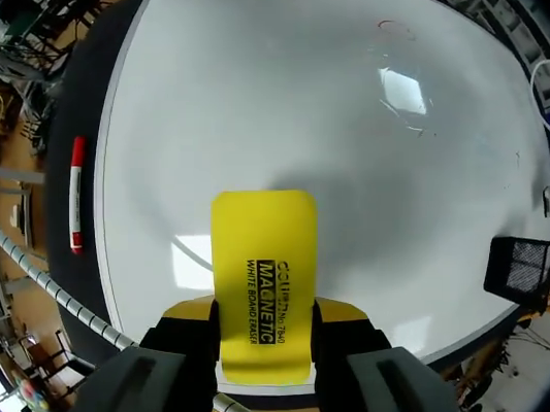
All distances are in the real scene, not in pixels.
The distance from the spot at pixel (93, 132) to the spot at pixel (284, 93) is 23.0 cm.
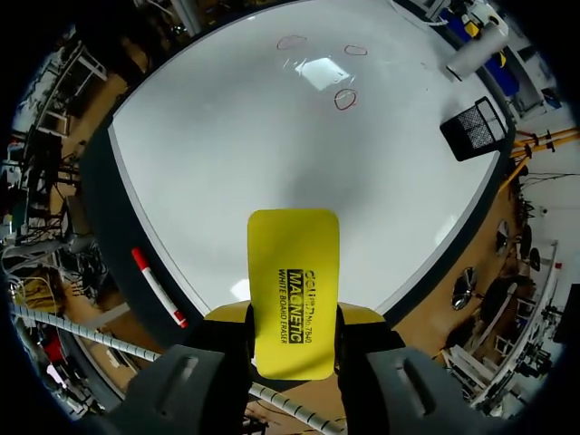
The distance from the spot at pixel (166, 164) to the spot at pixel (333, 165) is 23.0 cm.
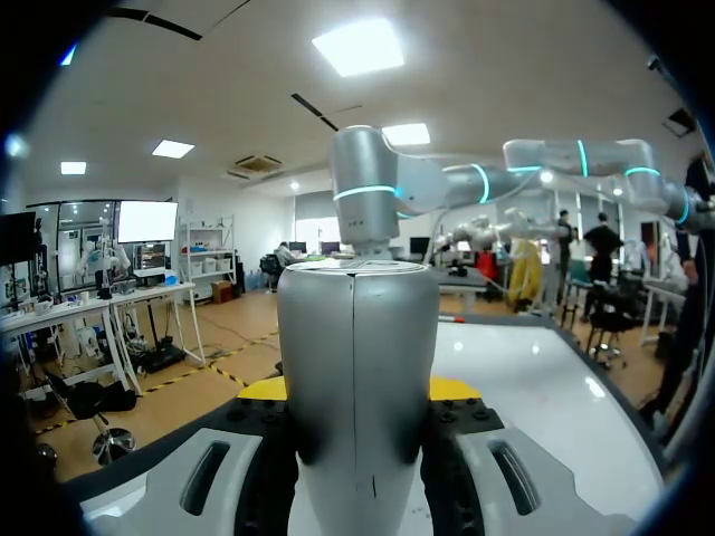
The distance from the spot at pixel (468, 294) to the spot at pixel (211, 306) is 402.7 cm.
